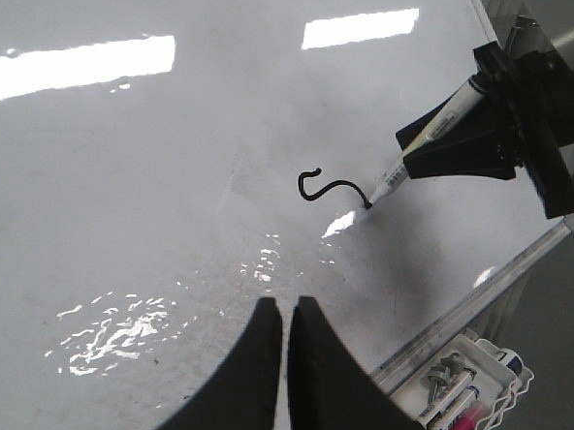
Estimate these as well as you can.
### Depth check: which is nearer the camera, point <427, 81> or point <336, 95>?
point <336, 95>

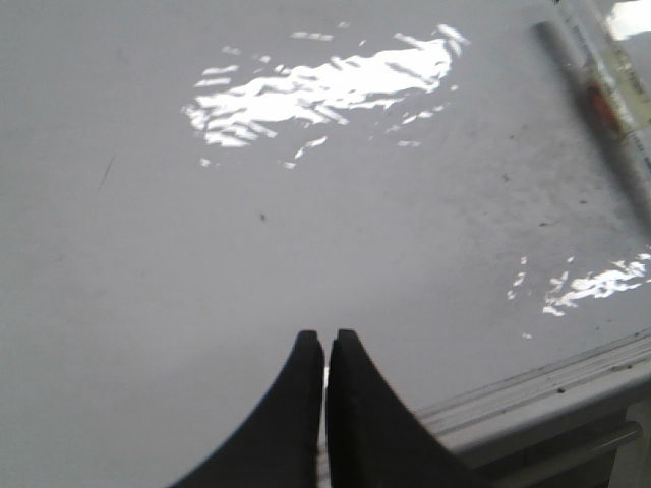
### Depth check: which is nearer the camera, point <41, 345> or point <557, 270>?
point <41, 345>

